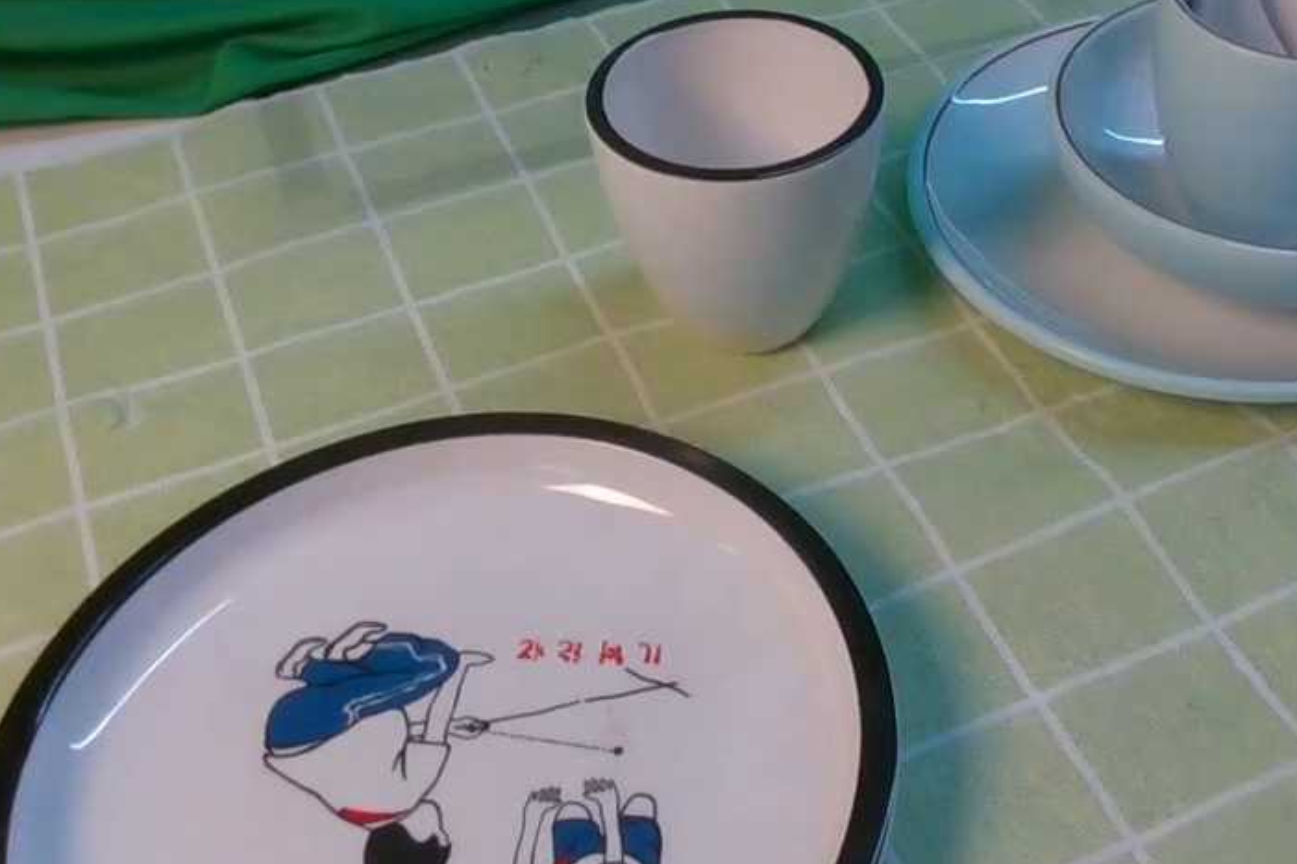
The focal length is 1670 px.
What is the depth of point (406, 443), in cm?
41.1
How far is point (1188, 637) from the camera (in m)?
0.392
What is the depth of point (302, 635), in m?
0.387
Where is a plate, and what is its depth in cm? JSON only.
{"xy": [454, 716], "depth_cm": 37.2}
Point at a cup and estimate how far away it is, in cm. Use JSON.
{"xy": [733, 93], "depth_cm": 45.3}
